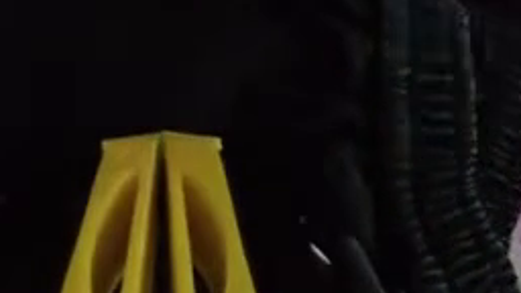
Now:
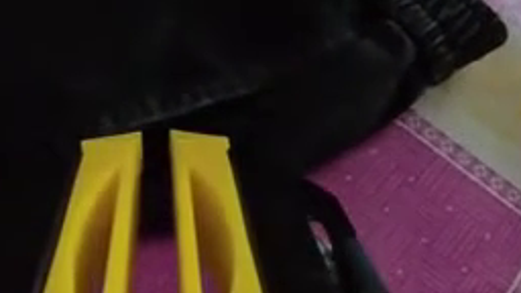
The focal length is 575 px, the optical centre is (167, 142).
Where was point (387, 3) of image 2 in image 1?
[414, 265]
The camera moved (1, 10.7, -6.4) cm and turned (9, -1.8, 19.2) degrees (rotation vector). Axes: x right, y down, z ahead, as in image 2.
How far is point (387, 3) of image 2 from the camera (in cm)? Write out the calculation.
In image 1: (414, 265)
Lens distortion: too large to triangulate
Depth by eye ≈ 25.3 cm
